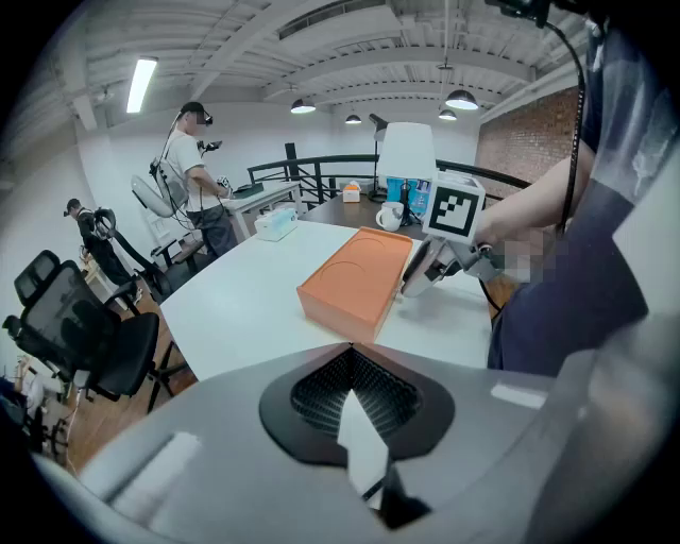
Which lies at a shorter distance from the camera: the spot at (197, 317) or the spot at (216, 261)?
The spot at (197, 317)
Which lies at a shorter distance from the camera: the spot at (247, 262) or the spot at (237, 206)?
The spot at (247, 262)
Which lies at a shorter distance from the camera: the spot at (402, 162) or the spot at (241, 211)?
The spot at (402, 162)
